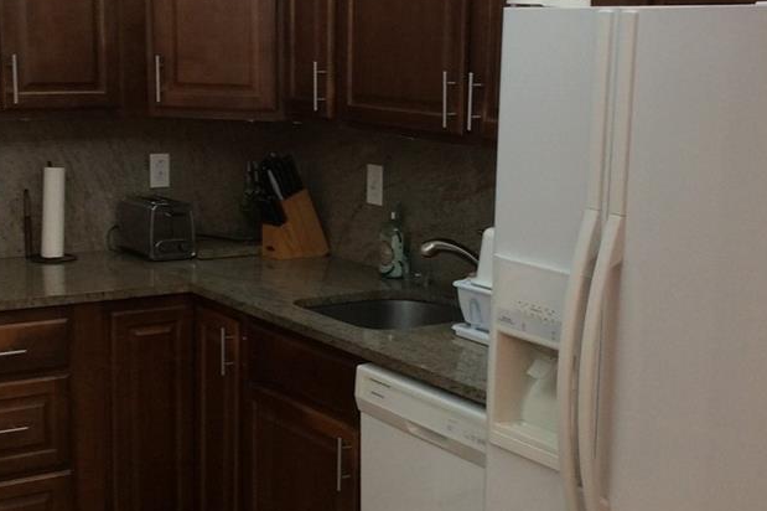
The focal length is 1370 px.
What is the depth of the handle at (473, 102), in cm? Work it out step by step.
Edge pixels: (473, 73), (471, 133)
Actual size ~ 14.2 cm
Apparent size = sqrt((473 - 471)**2 + (133 - 73)**2) = 60 px
Distance = focal length * actual size / apparent size = 1370 * 14.2 / 60 = 324.2 cm
